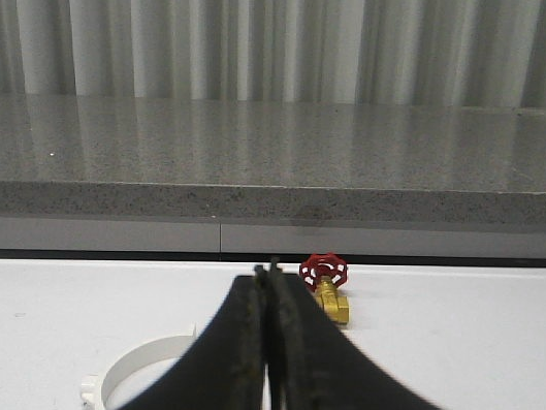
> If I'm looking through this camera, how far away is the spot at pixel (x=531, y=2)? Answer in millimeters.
About 1075 mm.
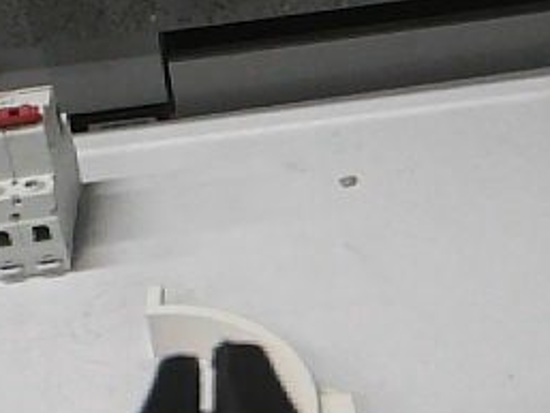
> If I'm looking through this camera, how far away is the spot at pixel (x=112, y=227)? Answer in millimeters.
About 488 mm.
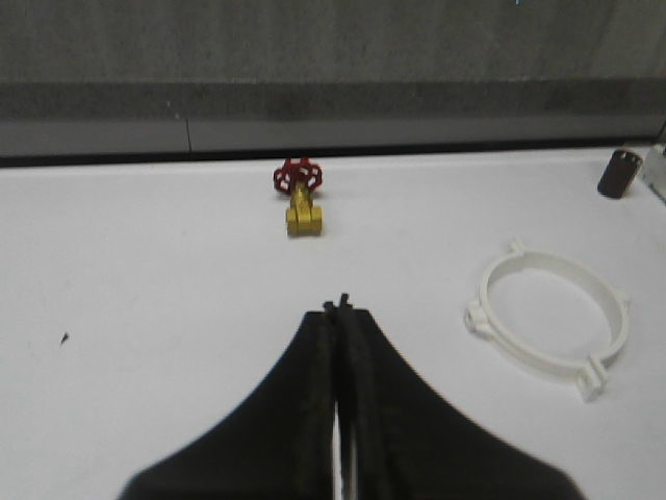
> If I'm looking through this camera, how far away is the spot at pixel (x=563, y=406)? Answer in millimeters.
About 378 mm.
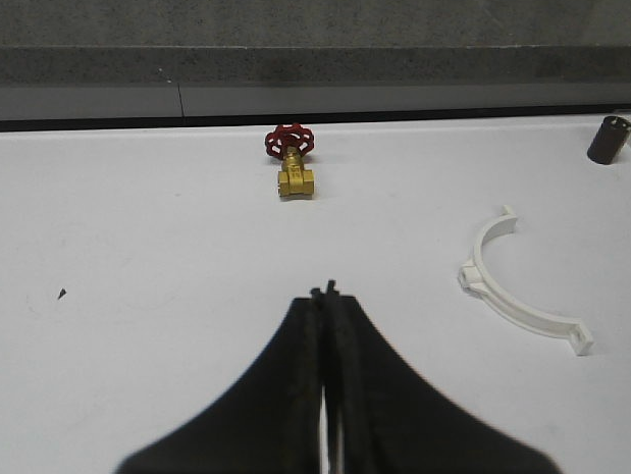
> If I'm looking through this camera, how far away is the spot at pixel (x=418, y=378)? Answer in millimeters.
About 83 mm.
